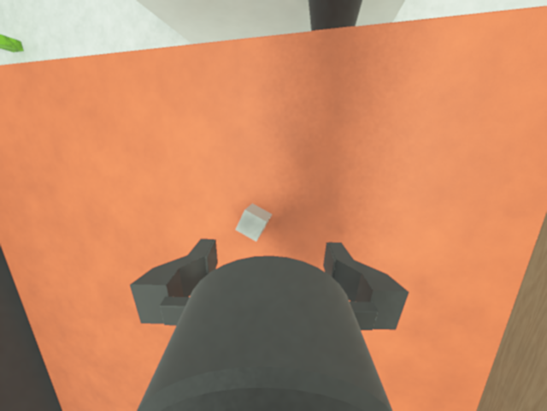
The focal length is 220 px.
the cube seen at 253,222 camera depth: 9.5 inches.
more remote of the surface at 125,277 and the surface at 36,388: The surface at 36,388.
the surface at 58,154 → the surface at 123,31 length: 46.0 inches.
the surface at 123,31 distance from lens: 41.9 inches.
the surface at 106,13 depth value: 41.7 inches.
